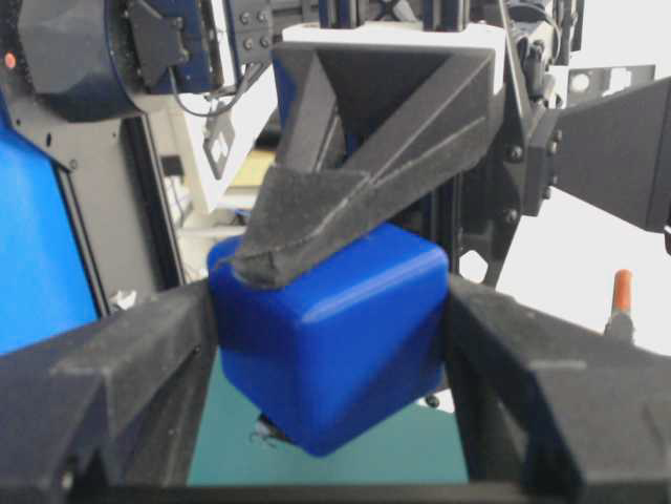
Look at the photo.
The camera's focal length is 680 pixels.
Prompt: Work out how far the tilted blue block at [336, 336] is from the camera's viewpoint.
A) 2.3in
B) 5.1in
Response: B)

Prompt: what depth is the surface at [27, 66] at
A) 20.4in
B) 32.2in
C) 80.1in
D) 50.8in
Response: A)

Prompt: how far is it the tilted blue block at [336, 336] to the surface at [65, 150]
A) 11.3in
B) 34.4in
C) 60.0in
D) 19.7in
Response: D)

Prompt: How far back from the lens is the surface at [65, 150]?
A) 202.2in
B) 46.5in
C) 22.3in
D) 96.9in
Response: C)

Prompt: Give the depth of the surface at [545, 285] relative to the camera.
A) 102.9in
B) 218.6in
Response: A)

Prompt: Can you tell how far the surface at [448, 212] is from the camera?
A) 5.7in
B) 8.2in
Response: B)

